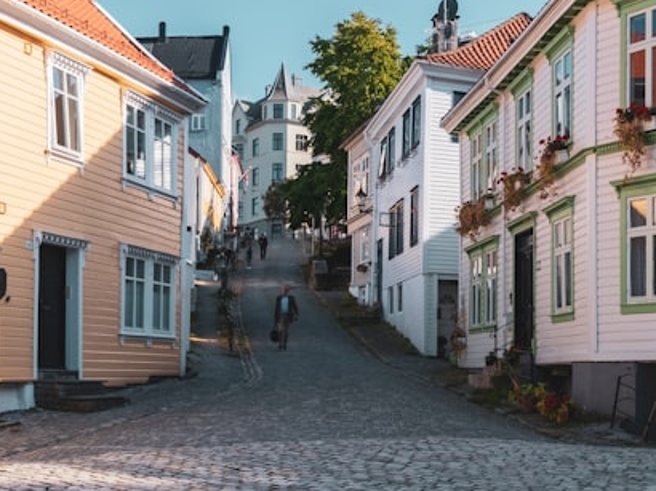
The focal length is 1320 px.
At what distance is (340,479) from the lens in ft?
48.4

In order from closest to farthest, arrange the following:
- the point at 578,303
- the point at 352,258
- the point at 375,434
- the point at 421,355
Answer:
the point at 375,434 < the point at 578,303 < the point at 421,355 < the point at 352,258

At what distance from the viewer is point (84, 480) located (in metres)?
15.2

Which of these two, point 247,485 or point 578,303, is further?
point 578,303

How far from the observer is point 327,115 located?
2164 inches

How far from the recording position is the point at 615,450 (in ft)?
58.5

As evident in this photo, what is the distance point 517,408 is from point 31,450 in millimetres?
9449

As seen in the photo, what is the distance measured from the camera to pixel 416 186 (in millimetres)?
38557

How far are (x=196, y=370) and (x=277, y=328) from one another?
6402 mm

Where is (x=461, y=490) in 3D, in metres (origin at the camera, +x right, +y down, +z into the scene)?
(1.35, 2.50, 13.83)

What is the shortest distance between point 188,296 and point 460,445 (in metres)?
13.3

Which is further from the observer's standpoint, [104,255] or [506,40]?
[506,40]

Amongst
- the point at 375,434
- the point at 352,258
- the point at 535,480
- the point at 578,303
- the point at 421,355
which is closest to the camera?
the point at 535,480

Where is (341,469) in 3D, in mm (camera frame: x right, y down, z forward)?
(143, 2576, 15450)

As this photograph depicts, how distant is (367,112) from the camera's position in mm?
53591

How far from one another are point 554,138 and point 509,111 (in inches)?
193

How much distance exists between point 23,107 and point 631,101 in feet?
33.3

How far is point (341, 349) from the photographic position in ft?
120

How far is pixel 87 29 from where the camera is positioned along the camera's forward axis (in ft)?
80.6

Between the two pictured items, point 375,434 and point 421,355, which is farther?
point 421,355

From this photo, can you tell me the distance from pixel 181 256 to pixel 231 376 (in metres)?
2.82

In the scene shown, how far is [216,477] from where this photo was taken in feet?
49.4

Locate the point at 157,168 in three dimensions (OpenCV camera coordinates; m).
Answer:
(-3.64, -1.64, 27.93)
